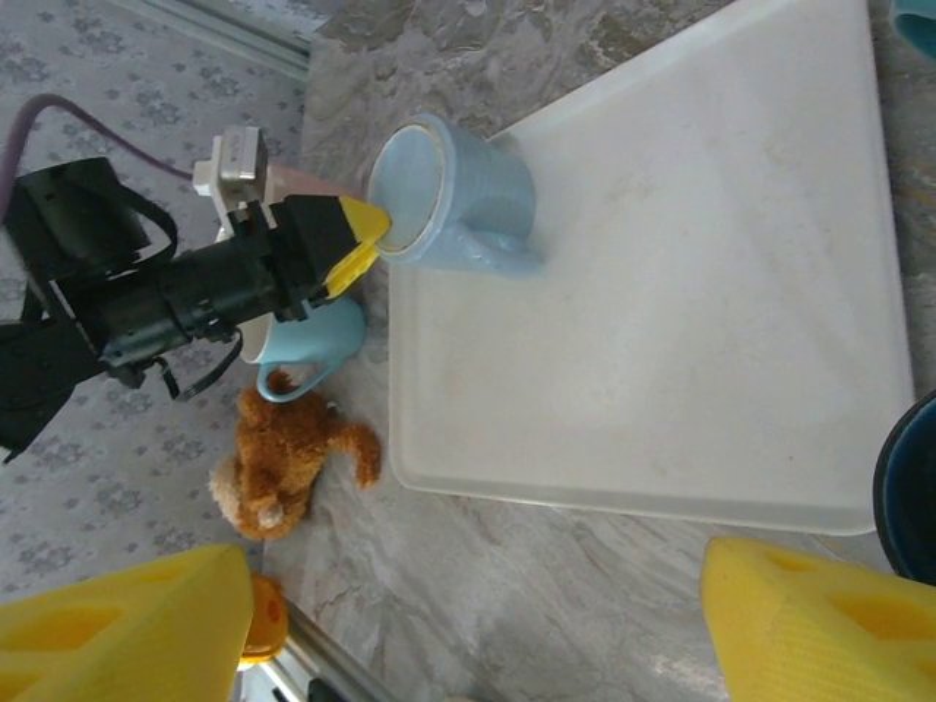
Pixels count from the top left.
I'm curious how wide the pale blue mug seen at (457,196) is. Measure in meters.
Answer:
0.122 m
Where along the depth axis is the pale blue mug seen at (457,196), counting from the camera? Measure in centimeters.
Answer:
35.9 cm
